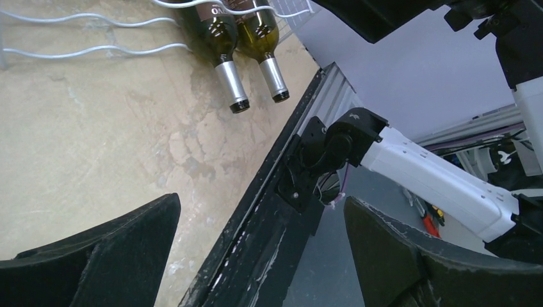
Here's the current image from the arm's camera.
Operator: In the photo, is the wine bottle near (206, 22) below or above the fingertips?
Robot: above
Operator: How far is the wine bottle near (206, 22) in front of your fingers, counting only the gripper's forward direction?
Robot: 0.283 m
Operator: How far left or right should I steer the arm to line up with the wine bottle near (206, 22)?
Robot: left: 0.081 m
